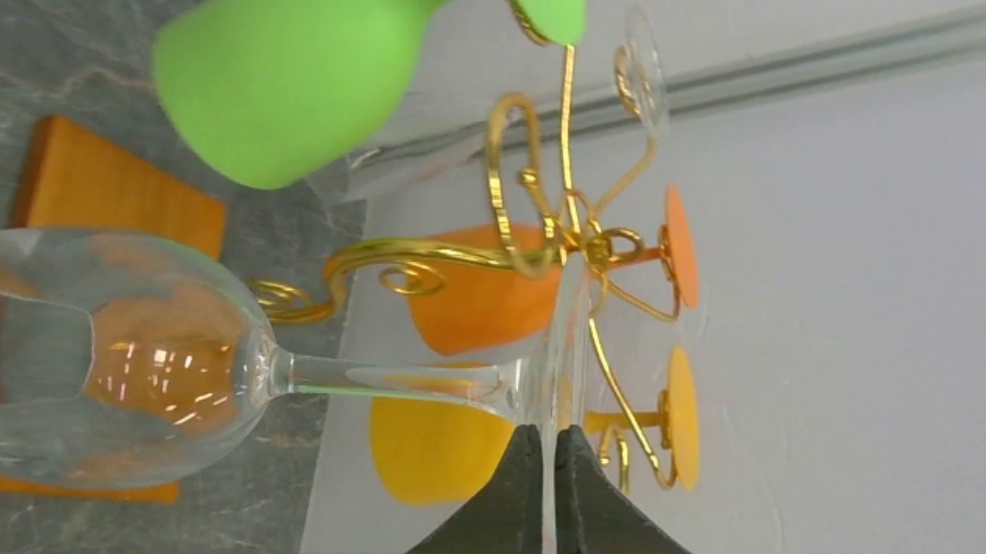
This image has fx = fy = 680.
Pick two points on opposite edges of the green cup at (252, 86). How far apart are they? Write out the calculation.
Actual size ≈ 11.0 cm
Opposite edges: (156, 86), (407, 86)
Size in the image = 407 - 156 = 251 px
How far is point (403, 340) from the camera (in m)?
0.625
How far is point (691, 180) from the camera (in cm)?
60.2
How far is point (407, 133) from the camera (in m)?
0.715
